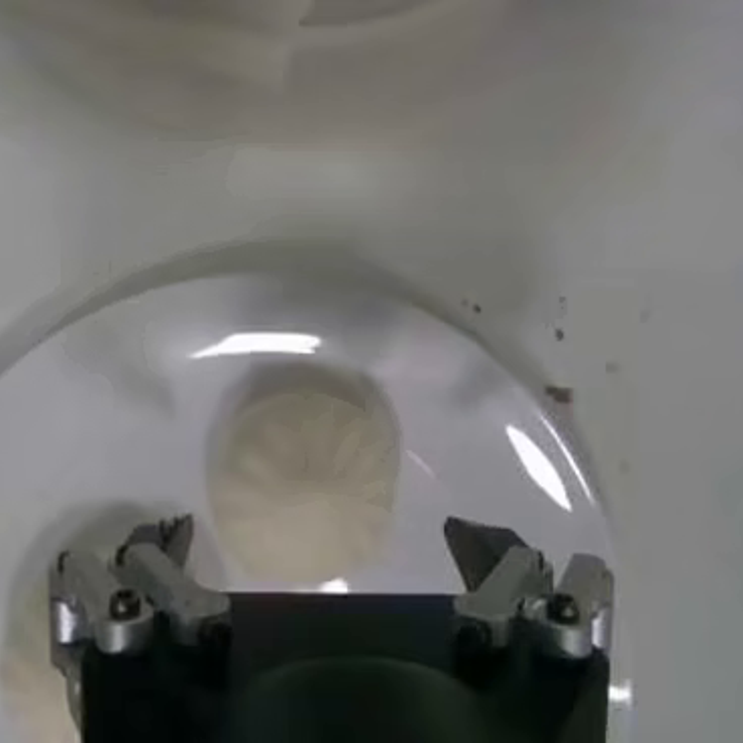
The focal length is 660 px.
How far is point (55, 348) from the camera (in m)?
0.28
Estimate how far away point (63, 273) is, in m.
0.30
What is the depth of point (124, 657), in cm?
14.1
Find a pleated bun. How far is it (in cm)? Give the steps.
Position in the image: (305, 461)
Edges: (207, 466), (397, 483)
Size in pixels = √((397 − 207)² + (483 − 466)²) = 191 px
Actual size ≈ 8.6 cm
Depth = focal length × actual size ÷ size in pixels = 660 × 8.6 ÷ 191 = 29.7 cm
